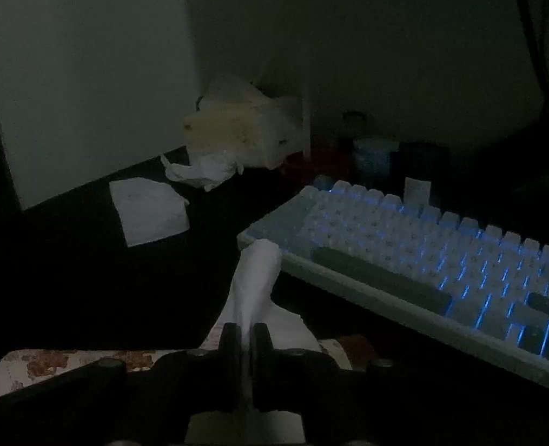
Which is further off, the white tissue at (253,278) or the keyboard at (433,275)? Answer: the keyboard
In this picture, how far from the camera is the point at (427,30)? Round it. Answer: 45 centimeters
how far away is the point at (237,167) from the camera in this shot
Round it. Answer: 53 centimeters
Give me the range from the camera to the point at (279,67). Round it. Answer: 63 centimeters
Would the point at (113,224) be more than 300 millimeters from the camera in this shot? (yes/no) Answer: yes
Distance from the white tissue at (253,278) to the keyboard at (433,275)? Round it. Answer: 21 centimeters
